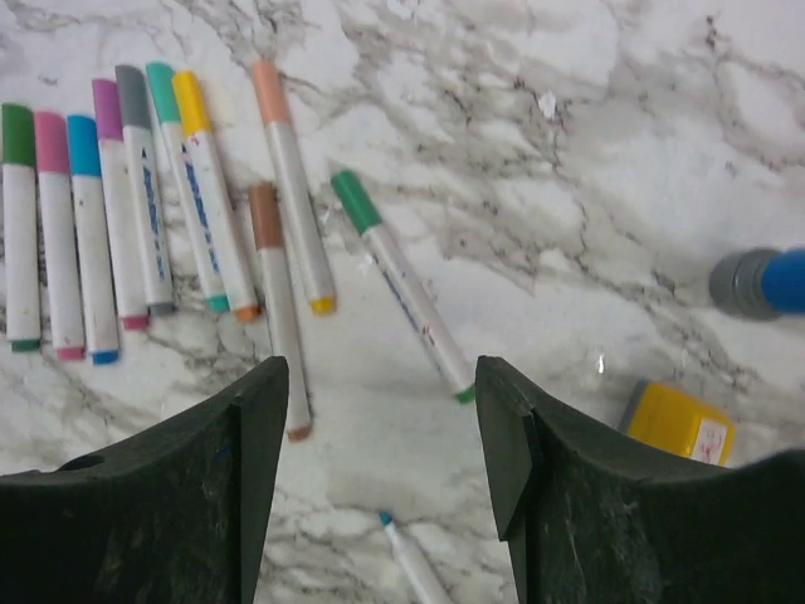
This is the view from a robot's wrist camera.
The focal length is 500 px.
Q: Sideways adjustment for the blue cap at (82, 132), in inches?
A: Approximately 5.8in to the left.
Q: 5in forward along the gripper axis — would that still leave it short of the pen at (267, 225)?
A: No.
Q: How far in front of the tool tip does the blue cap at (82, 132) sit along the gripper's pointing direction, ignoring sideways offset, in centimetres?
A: It's 13.8cm.
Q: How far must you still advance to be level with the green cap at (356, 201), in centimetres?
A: Roughly 10.3cm ahead of the tips.
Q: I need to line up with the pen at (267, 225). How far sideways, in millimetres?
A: About 57mm to the left, I think.
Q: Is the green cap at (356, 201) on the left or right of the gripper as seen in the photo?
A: Left.
